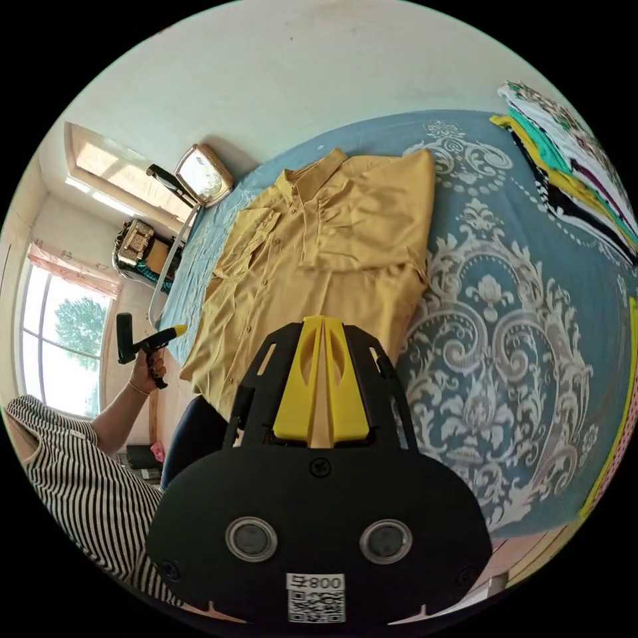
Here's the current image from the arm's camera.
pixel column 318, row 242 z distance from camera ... 41 cm
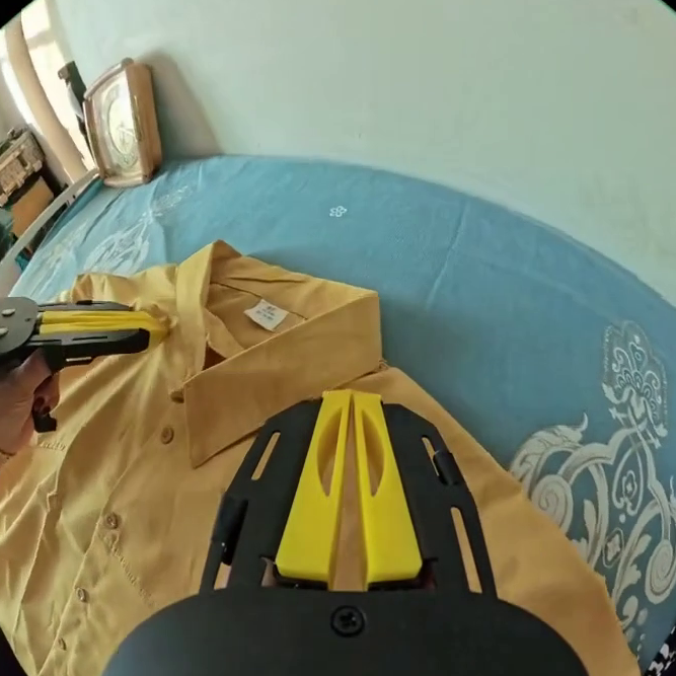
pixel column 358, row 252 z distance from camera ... 38 cm
